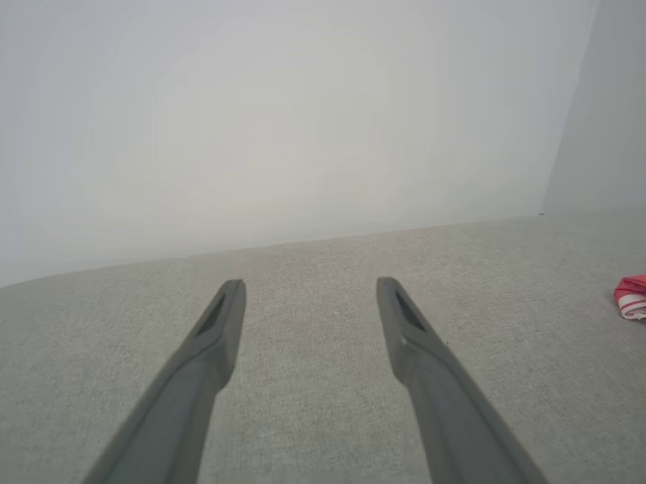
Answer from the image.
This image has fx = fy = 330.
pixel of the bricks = Not in the image.
true distance point column 322, row 199 to point column 482, row 351 (centimetres) = 39.7
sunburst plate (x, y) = Not found.
pale wall position in the image = column 223, row 134
